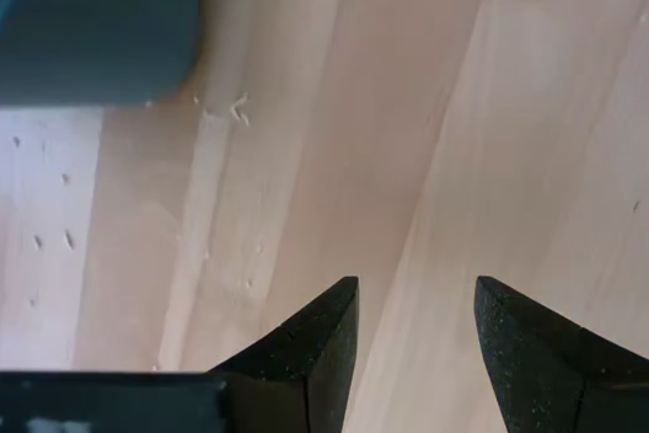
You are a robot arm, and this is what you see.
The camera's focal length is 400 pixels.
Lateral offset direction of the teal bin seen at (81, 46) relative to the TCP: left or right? Left
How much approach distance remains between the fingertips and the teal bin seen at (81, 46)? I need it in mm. 20 millimeters
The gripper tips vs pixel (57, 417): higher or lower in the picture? Higher
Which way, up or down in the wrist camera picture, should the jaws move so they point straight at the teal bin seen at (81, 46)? Up
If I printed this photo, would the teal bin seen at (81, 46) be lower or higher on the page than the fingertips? Higher
